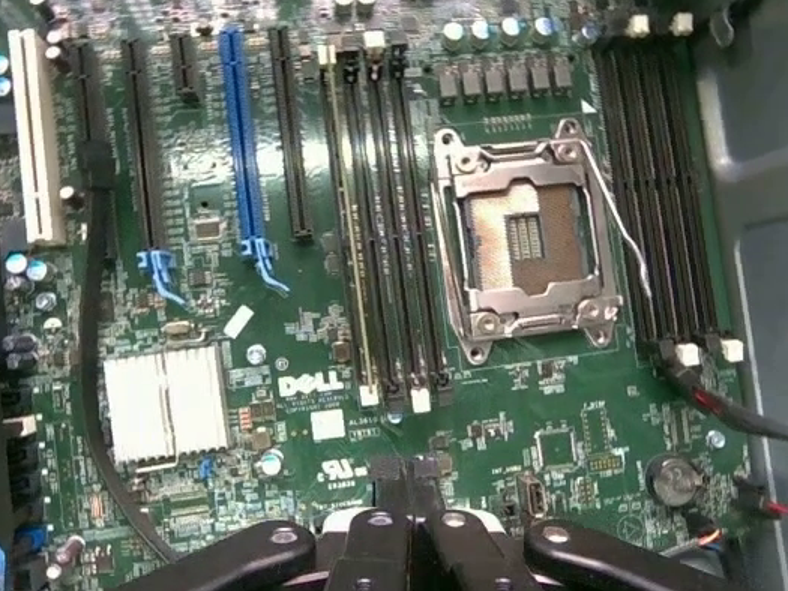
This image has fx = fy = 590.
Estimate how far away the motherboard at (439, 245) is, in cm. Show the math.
Actual size ≈ 30.4 cm
Edge pixels: (7, 288), (713, 219)
Size in pixels = √((713 - 7)² + (288 - 219)²) = 709 px
Depth = focal length × actual size / size in pixels = 590 × 30.4 / 709 = 25.3 cm
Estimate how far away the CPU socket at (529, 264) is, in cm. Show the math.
Actual size ≈ 8.4 cm
Edge pixels: (512, 142), (539, 334)
Size in pixels = √((539 - 512)² + (334 - 142)²) = 194 px
Depth = focal length × actual size / size in pixels = 590 × 8.4 / 194 = 25.5 cm
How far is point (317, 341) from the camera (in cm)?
25.0
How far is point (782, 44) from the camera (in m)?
0.227
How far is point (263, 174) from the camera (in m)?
0.252
